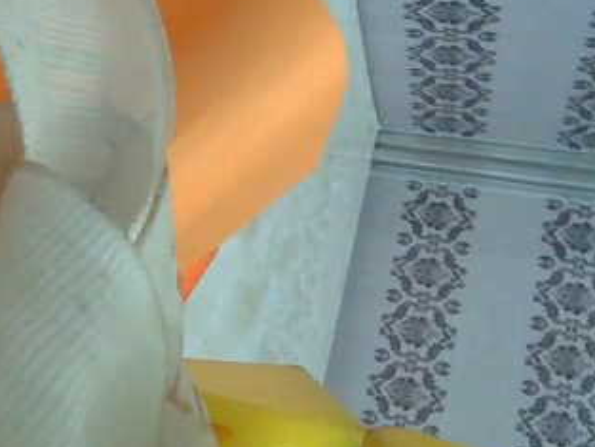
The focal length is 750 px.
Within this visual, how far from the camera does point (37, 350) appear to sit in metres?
0.069

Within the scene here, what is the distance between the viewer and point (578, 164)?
2.465 feet

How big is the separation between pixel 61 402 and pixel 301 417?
0.158 ft

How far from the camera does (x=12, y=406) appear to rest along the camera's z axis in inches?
2.63

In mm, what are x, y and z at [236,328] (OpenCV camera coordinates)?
(-33, 56, 407)

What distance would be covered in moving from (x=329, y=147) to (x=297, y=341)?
14.6 cm

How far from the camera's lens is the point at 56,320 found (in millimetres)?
71

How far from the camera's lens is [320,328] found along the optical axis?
0.645 meters

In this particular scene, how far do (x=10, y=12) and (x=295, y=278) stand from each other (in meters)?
0.449

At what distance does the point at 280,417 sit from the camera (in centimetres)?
10.9

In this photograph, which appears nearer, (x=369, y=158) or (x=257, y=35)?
(x=257, y=35)

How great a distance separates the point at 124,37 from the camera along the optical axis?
91 millimetres

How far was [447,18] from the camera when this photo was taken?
590 millimetres

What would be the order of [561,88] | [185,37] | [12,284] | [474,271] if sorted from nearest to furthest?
[12,284]
[185,37]
[561,88]
[474,271]

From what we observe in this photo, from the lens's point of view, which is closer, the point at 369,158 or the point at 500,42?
the point at 500,42

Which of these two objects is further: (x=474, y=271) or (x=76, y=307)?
(x=474, y=271)

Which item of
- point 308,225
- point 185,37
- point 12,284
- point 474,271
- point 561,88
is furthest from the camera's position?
point 474,271

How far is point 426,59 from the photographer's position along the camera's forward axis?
65.0cm

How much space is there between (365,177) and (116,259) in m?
0.682

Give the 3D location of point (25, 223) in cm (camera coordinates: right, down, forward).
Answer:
(-2.8, 0.0, 7.4)

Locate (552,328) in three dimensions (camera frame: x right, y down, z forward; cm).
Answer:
(23.1, 9.5, 72.7)

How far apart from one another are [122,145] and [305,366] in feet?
1.750

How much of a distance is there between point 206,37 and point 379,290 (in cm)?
65.1
